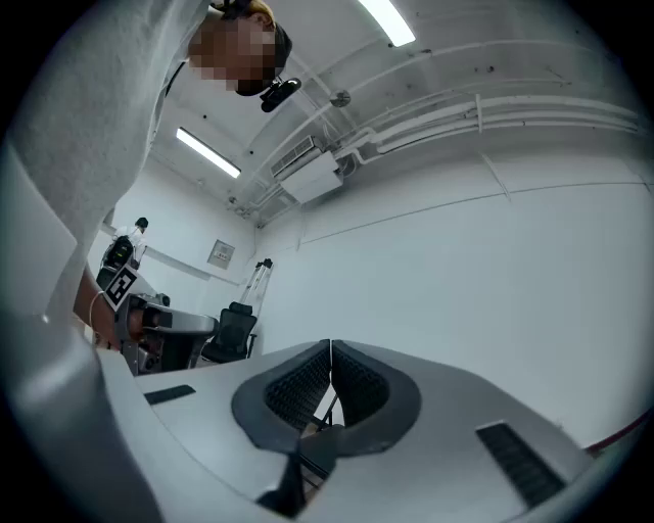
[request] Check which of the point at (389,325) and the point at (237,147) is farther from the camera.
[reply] I think the point at (237,147).
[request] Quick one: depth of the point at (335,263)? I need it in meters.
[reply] Close to 1.74m.
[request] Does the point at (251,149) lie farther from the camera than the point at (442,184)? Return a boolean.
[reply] true
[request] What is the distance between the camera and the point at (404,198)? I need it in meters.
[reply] Depth: 1.48m.
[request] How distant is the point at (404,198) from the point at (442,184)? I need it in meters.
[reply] roughly 0.43m
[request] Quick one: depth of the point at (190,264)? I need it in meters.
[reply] I'd estimate 2.45m.
